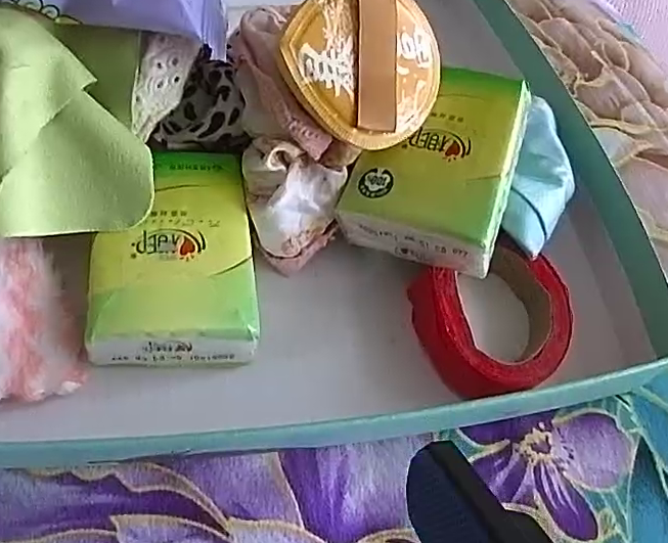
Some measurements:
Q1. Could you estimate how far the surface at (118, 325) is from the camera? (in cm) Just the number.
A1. 15.7

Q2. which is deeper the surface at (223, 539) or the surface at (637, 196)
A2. surface at (637, 196)

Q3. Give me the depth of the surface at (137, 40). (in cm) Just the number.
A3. 16.7

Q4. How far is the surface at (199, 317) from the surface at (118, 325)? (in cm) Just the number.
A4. 2.2

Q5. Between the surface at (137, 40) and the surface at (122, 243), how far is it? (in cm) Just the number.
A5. 6.0

